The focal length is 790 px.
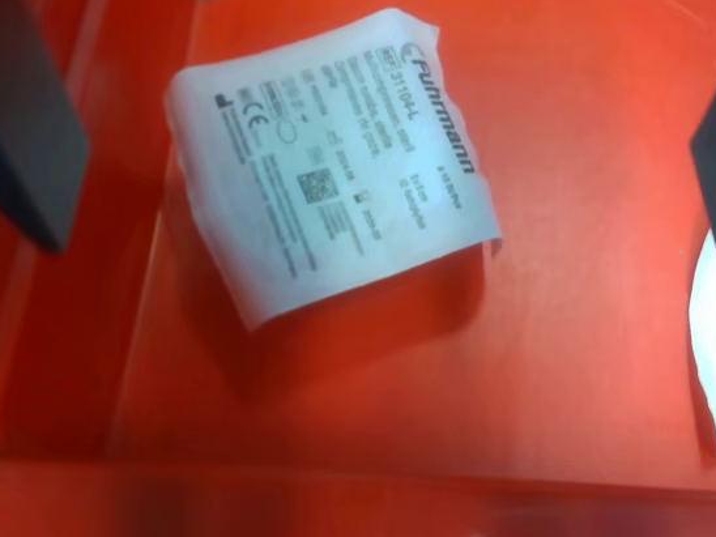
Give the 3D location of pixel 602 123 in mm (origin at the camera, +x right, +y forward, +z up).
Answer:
(72, 234, 43)

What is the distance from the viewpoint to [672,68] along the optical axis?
243 millimetres

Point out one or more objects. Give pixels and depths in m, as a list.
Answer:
- small white printed bandage packet (329,160): 0.195 m

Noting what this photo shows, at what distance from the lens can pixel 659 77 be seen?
0.241 m

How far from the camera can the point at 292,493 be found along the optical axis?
0.112 metres

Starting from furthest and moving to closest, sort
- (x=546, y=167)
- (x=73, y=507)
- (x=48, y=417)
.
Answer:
1. (x=546, y=167)
2. (x=48, y=417)
3. (x=73, y=507)

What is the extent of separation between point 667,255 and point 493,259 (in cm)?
4.7

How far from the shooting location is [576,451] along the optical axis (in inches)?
7.59

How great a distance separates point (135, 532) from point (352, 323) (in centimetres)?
10.3

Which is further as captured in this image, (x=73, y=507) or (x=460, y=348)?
(x=460, y=348)

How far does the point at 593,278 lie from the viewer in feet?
0.696

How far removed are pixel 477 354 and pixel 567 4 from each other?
0.124 metres

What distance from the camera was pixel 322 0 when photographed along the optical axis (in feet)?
0.838

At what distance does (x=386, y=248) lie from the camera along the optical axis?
0.186 m

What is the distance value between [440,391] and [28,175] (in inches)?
4.98

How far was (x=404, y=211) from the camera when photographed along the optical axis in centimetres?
18.9

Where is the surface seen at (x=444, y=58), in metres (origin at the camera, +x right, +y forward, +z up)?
(0.027, 0.245, 0.065)

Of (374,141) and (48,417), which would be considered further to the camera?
(374,141)
